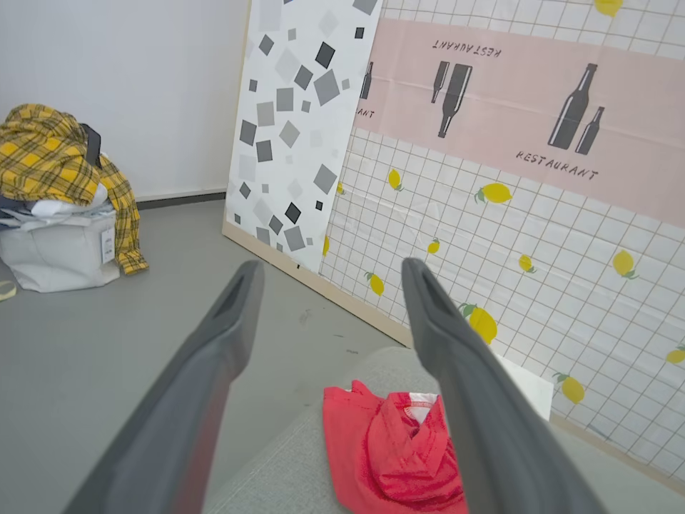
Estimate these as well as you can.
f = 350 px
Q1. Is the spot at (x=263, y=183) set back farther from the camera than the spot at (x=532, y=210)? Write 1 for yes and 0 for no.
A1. 1

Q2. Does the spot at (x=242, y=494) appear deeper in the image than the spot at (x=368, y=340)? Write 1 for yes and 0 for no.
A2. 0

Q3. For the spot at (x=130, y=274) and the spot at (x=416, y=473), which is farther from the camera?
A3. the spot at (x=130, y=274)

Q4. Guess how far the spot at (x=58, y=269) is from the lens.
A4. 0.960 metres

